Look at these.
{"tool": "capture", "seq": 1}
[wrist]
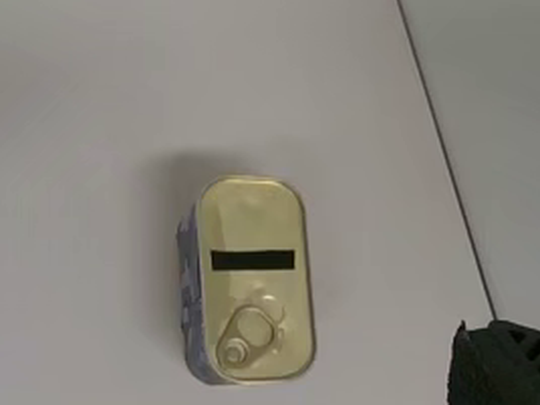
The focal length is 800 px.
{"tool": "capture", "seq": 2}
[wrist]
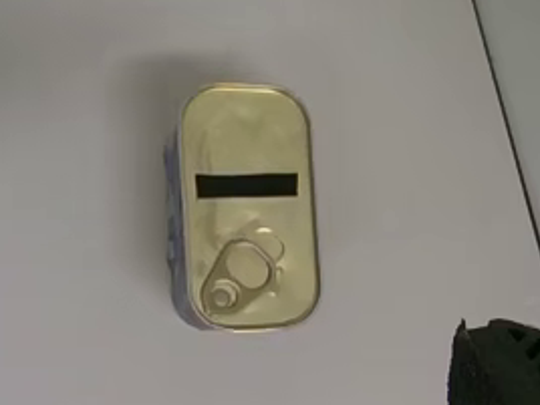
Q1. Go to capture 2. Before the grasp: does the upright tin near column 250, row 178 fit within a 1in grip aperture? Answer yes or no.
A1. no

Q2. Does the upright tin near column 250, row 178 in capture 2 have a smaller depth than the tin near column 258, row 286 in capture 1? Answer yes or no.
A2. yes

